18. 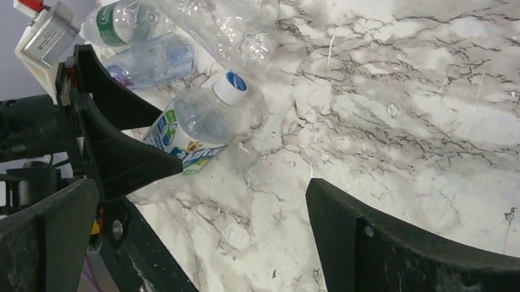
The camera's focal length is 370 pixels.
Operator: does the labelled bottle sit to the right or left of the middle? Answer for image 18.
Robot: left
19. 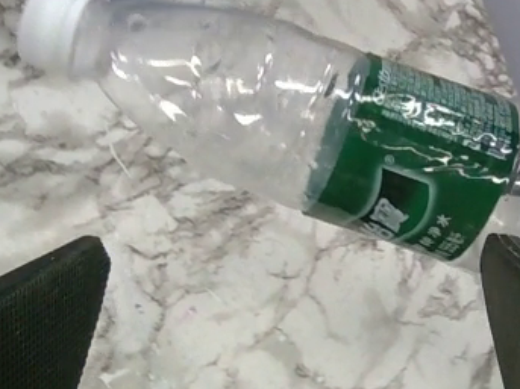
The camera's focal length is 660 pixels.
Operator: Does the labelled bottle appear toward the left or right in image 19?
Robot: right
